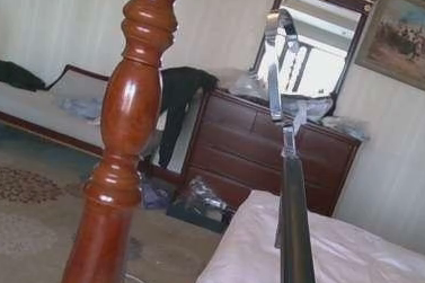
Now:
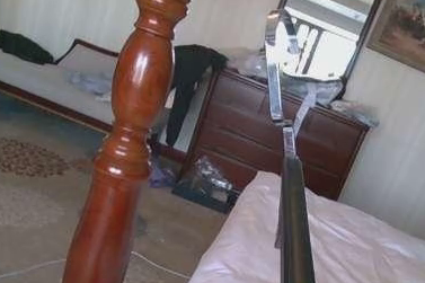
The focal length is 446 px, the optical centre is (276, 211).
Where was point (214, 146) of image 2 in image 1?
[207, 165]
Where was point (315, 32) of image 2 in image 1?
[303, 49]
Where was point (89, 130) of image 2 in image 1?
[82, 154]
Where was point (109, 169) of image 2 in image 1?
[100, 197]
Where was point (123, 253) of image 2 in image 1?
[116, 279]
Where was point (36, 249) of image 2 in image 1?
[30, 276]
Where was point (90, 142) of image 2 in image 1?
[83, 166]
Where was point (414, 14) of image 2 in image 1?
[400, 29]
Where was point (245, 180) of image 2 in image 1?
[239, 199]
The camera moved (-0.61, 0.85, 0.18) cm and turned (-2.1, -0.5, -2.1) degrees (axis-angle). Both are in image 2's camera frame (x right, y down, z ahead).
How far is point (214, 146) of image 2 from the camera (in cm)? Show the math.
Match in image 1: (207, 165)
Lens distortion: small
Without the rotation = (207, 165) rotated by (2.1, 0.5, 2.1) degrees = (213, 146)
Disparity in x = 213 - 214 = -1 px, too small to triangulate
Estimated depth: about 326.8 cm
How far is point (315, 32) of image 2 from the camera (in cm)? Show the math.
Match in image 1: (303, 49)
Lens distortion: small
Without the rotation = (303, 49) rotated by (2.1, 0.5, 2.1) degrees = (314, 31)
Disparity in x = 314 - 315 = -1 px, too small to triangulate
Estimated depth: about 340.5 cm
